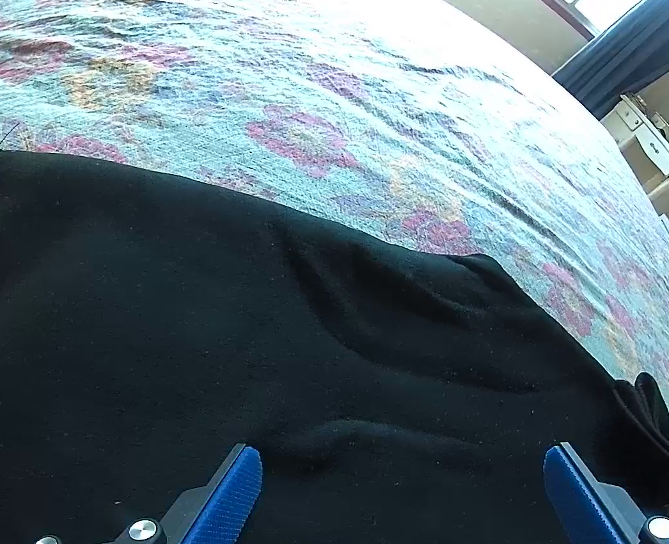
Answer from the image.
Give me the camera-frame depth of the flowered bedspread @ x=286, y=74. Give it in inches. 11 inches
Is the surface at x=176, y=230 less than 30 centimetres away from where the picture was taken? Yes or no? yes
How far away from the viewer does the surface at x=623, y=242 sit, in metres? 0.48 metres
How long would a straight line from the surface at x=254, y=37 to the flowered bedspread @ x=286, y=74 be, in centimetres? 8 centimetres
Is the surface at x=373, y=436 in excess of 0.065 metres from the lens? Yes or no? yes
